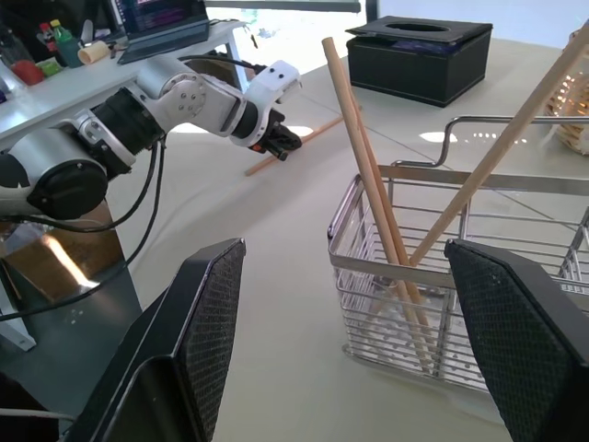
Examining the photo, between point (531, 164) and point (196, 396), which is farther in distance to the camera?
point (531, 164)

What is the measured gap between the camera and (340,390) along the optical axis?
27.7 cm

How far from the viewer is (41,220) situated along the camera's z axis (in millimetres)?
329

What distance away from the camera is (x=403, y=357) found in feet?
0.847

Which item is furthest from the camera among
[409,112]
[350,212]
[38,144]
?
[409,112]

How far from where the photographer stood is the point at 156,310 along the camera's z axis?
66mm

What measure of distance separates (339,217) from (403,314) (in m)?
0.072

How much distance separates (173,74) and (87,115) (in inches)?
3.51

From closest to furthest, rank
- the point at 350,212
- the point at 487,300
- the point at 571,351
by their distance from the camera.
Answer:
1. the point at 571,351
2. the point at 487,300
3. the point at 350,212

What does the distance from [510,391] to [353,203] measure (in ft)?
0.548

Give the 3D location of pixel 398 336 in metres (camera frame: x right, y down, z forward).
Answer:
(0.073, 0.076, 0.241)

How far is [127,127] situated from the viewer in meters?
0.345

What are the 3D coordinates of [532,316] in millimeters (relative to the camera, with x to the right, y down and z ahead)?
(44, 17, 65)

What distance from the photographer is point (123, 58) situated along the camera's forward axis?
4.323 feet

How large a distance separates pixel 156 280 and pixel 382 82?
494mm

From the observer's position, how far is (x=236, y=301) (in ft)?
0.304

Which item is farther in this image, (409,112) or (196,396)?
(409,112)

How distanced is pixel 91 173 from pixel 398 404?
0.314 meters

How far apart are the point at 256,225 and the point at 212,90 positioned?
0.159 meters

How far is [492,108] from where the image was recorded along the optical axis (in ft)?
1.747

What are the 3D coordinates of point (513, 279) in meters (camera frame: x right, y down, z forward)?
(0.046, 0.012, 0.074)

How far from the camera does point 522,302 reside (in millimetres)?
68
